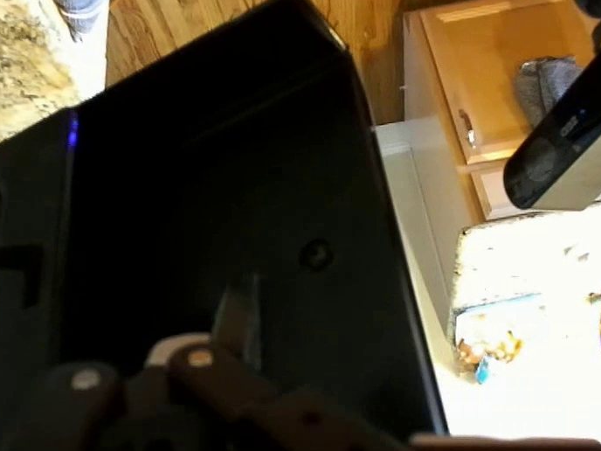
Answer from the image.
**Question:** Compute the depth of the point at (157,378) in camera coordinates.
**Answer:** approx. 0.12m

**Question:** Where along the depth axis is the point at (30,190), counting from the camera?
**Answer:** approx. 0.23m

**Question:** Answer this for the image: the point at (472,234) closer to the camera than the point at (473,402)?
**Answer:** yes

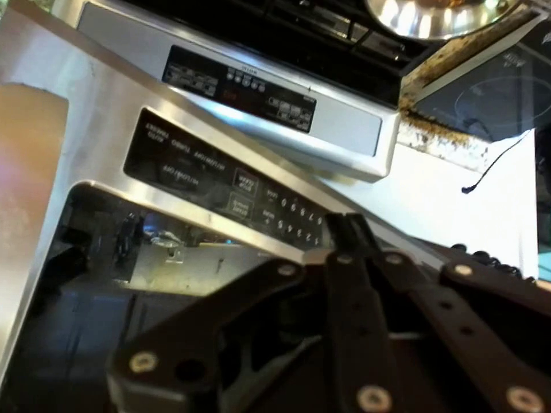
**Question:** Compute the depth of the point at (396,182) in camera coordinates.
**Answer:** approx. 1.14m

**Question:** Where along the depth axis is the point at (209,328), counting from the camera?
**Answer:** approx. 0.09m

**Question:** Answer this for the image: the point at (487,65) closer to the camera than the point at (404,273)?
**Answer:** no

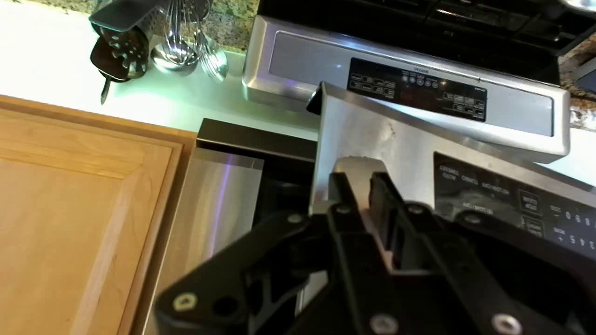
**Question:** Compute the depth of the point at (40,53) in camera coordinates.
**Answer:** approx. 0.79m

**Question:** Where along the depth axis is the point at (543,26), counting from the camera?
**Answer:** approx. 0.79m

**Question:** Answer this for the image: the point at (551,63) closer to the camera than the point at (159,207)?
**Answer:** no

